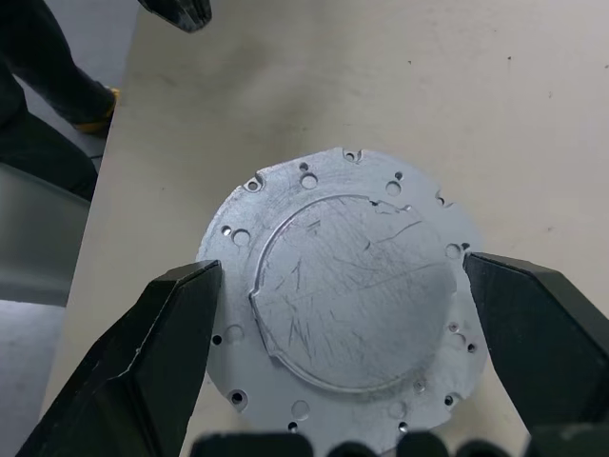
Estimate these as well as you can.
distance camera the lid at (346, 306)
3.8 inches
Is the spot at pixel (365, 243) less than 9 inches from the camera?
Yes
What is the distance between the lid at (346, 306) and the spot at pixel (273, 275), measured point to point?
0.8 inches
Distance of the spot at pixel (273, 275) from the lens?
3.9 inches
